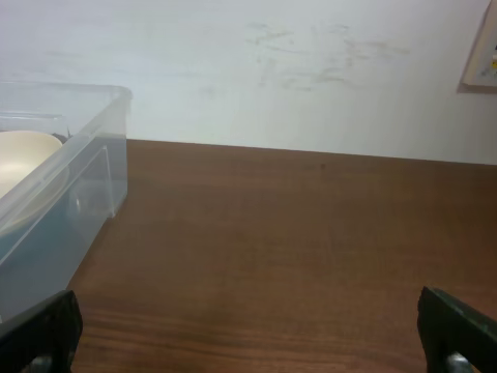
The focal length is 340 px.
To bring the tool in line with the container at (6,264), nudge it left.
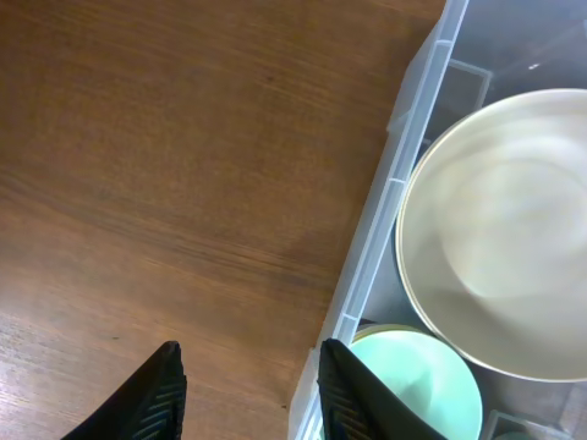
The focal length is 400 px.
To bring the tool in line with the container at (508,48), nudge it right.
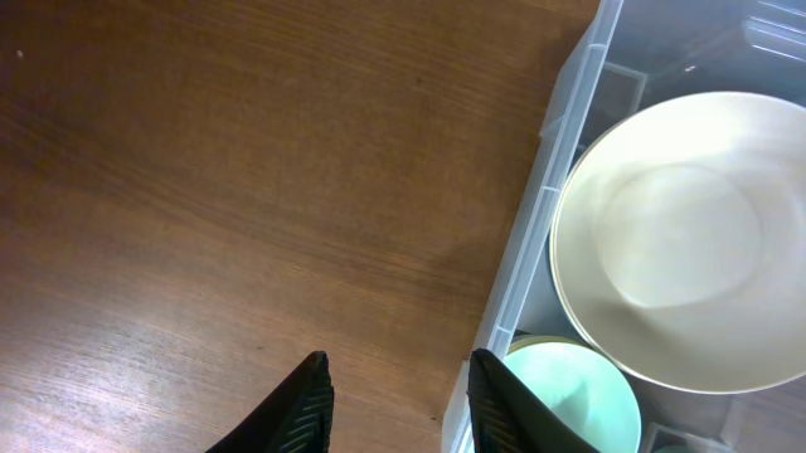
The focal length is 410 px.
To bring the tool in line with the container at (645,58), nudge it right.
